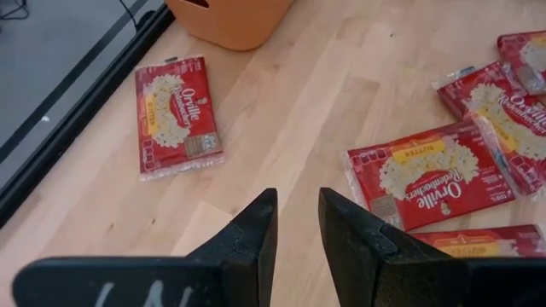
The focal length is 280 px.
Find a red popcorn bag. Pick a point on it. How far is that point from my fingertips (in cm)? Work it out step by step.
Where the fingertips would meet: at (300, 204), depth ≈ 11.0 cm
Red popcorn bag: at (179, 140), depth ≈ 35.1 cm
Forward = object depth - fingertip depth = 35.1 - 11.0 = 24.1 cm
Right of the fingertips ≈ -13.2 cm
Down from the fingertips ≈ -3.9 cm
Total distance = sqrt(forward^2 + right^2 + down^2) = sqrt(24.1^2 + (-13.2)^2 + (-3.9)^2) = 27.8 cm
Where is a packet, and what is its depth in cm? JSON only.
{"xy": [514, 241], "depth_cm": 28.1}
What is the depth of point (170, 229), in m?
0.321
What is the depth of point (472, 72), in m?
0.368
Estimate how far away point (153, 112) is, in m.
0.367
